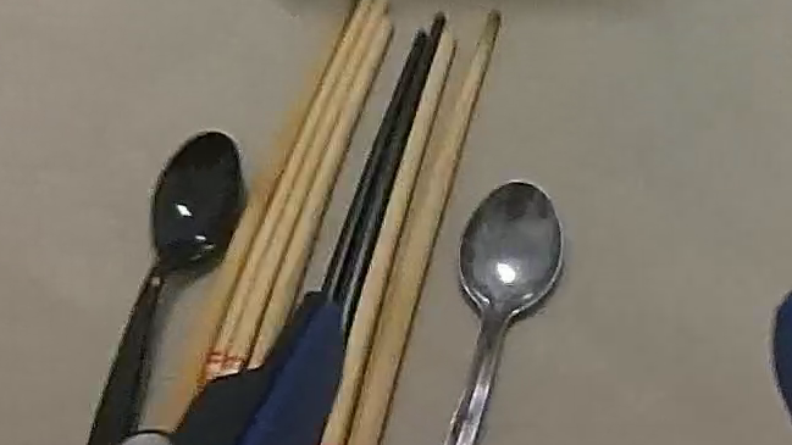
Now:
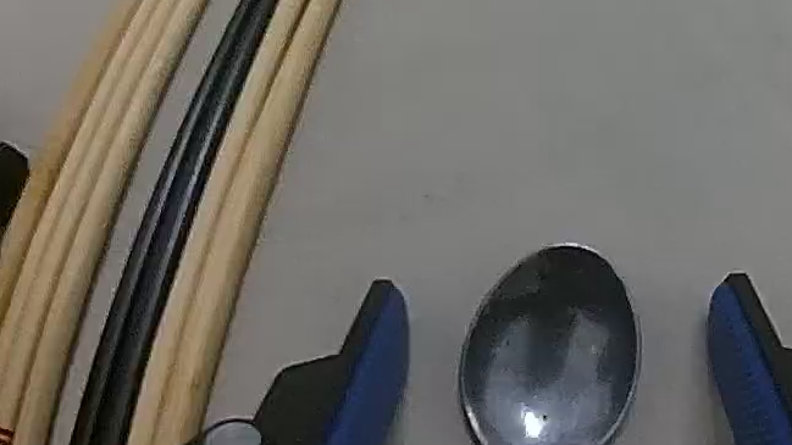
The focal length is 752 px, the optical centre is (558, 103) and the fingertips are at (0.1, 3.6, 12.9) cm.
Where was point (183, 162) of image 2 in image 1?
[368, 197]
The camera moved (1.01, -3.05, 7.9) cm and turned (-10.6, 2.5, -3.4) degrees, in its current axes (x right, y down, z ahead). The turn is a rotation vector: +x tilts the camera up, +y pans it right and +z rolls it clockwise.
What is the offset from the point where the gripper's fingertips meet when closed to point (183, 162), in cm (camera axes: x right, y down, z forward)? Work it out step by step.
In image 1: (368, 197)
Lens distortion: too large to triangulate
Depth ~ 13.7 cm
Right of the camera ~ -7.5 cm
Down from the camera ~ 1.2 cm
Offset = (right, down, depth) - fingertips = (-7.5, 1.2, 13.7) - (0.1, 3.6, 12.9) = (-7.6, -2.4, 0.8) cm
Between the fingers? no
